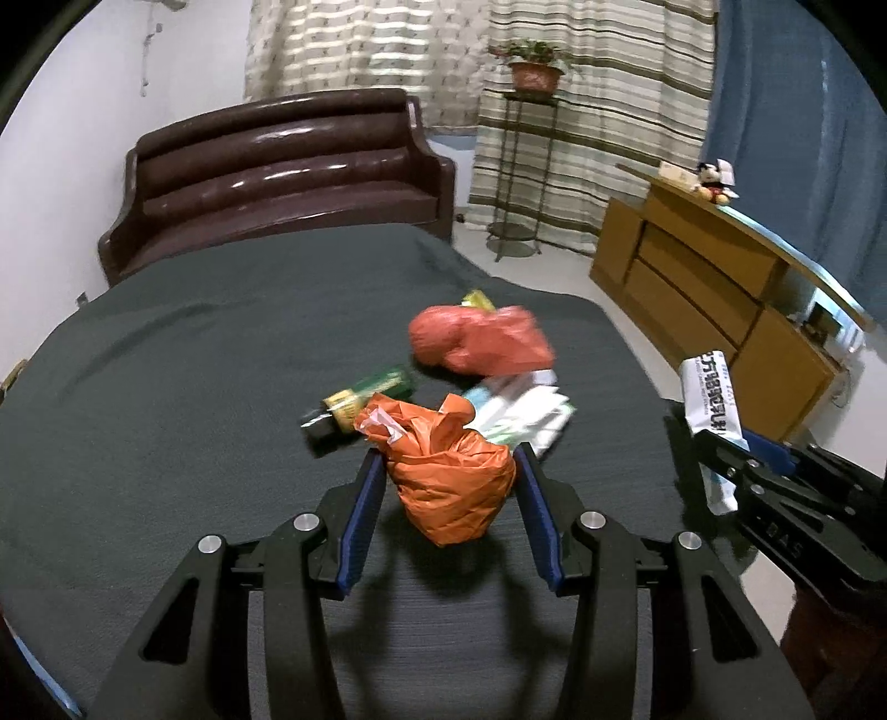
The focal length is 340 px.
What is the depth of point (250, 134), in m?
1.27
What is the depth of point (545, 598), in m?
0.12
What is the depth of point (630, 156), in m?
1.33
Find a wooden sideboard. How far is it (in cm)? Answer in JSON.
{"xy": [694, 271], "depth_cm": 93.3}
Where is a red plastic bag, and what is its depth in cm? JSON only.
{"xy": [469, 341], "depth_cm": 19.6}
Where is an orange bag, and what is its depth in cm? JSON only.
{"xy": [454, 478], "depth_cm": 9.6}
